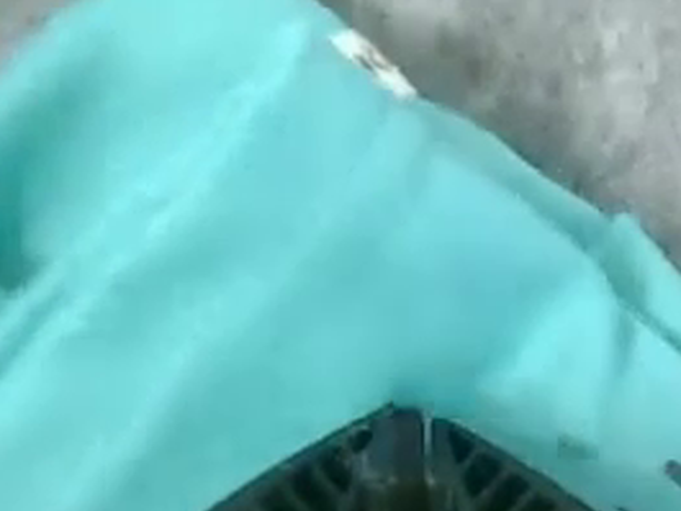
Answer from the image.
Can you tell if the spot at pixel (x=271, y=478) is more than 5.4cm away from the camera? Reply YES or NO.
YES
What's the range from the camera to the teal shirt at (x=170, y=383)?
Roughly 13.2cm.
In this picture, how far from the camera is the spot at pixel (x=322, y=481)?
It's 11.7cm away.
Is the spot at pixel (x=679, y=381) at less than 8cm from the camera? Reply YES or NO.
NO
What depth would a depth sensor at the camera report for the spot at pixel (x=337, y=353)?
Looks like 13.1cm.
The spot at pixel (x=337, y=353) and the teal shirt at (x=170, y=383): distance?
Roughly 1.9cm in a straight line.
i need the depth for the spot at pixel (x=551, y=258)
It's 12.8cm away.
